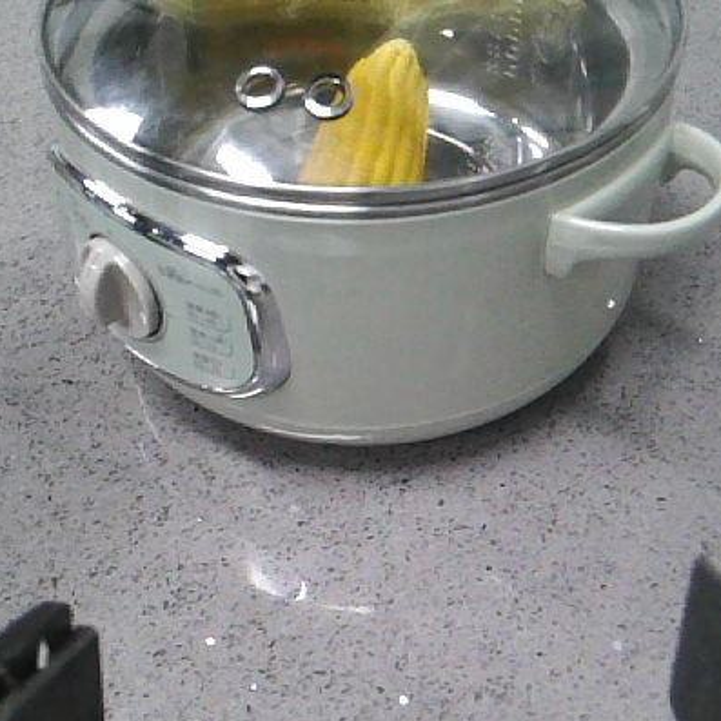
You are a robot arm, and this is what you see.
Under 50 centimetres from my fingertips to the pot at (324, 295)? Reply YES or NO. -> YES
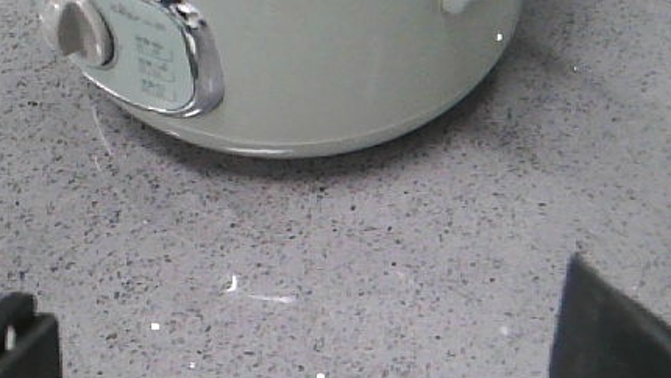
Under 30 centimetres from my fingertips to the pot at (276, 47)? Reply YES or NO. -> YES
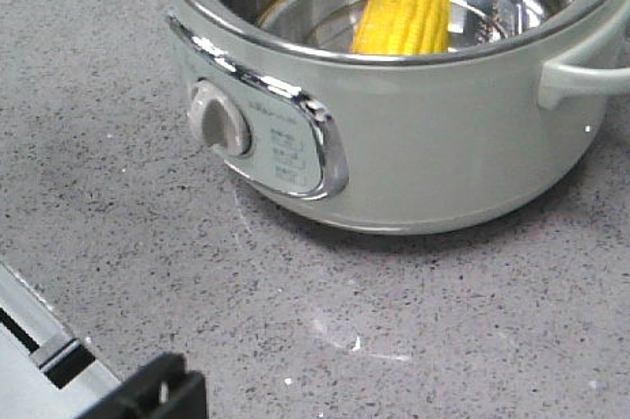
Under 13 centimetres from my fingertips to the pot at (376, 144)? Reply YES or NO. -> NO
